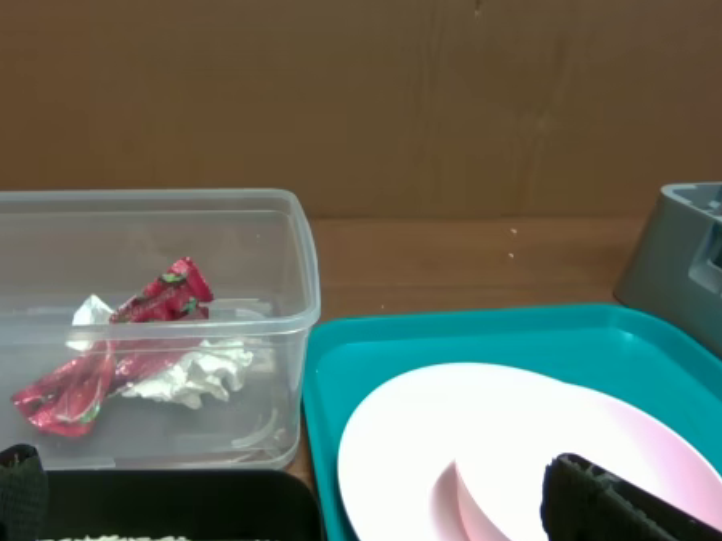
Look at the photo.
Looking at the image, how far left or right of the fingertips is the red wrapper at (58,402)? left 12.3 centimeters
What's the horizontal offset of the grey dish rack at (717,270) from the tool tip in this view? right 31.4 centimeters
Given the gripper's current pointing direction, how far ahead of the fingertips is the red wrapper at (58,402)? 14.5 centimeters
